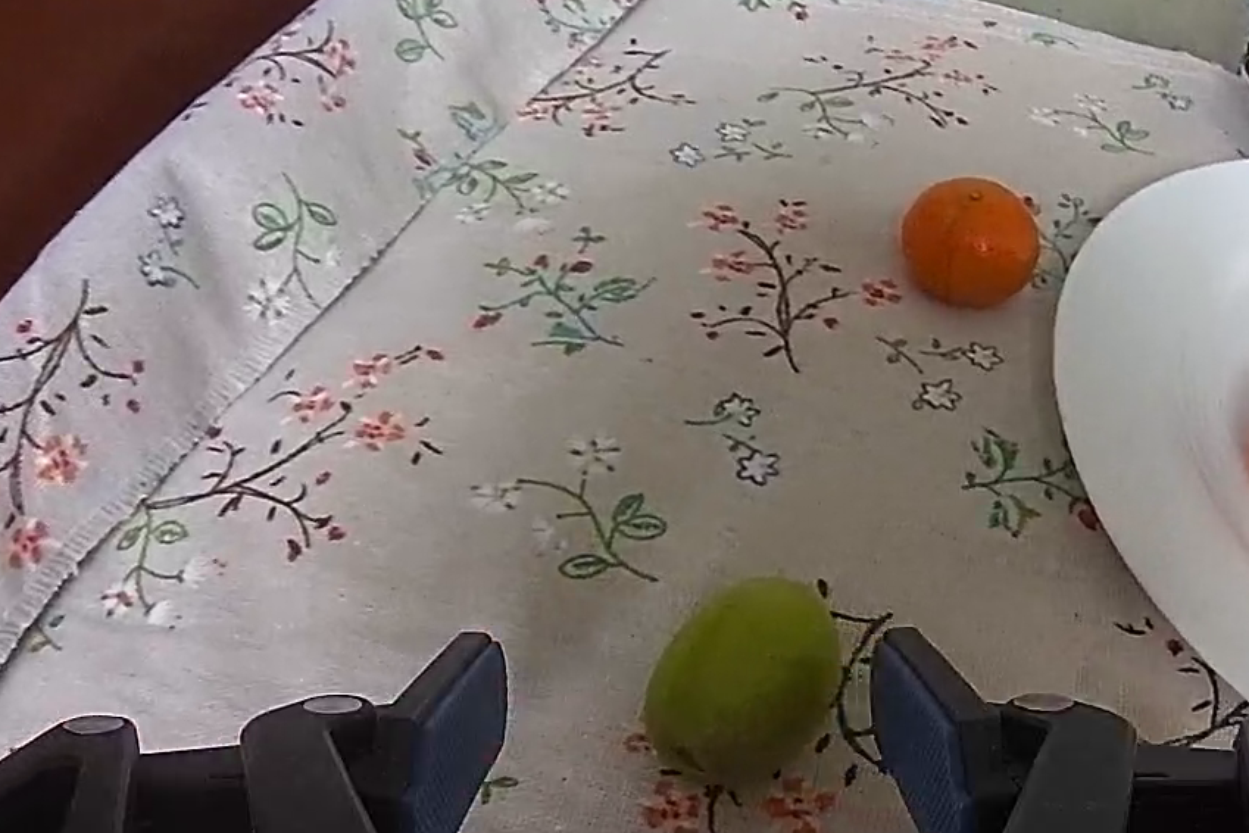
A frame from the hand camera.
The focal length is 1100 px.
width of the green fruit at <746, 679> (centimeters): 2.7
breadth of the small orange at <967, 234> (centimeters): 3.3
the small orange at <967, 234> camera depth (centimeters): 24.8
the green fruit at <746, 679> z distance from camera (centimeters): 16.5
